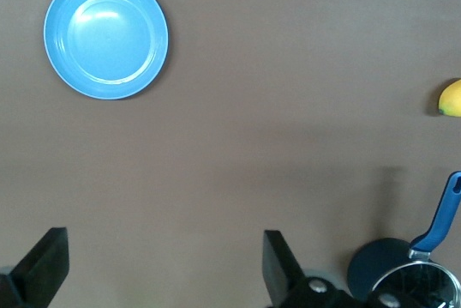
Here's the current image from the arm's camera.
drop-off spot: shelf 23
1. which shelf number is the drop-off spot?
shelf 23
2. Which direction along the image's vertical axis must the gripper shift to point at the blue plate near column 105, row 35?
Shift up, then it points at the blue plate near column 105, row 35.
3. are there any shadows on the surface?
yes, there are soft shadows on it, including beside the objects.
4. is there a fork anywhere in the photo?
no, there's no fork in view.
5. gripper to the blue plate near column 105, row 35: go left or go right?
I'd say left.
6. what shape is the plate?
round
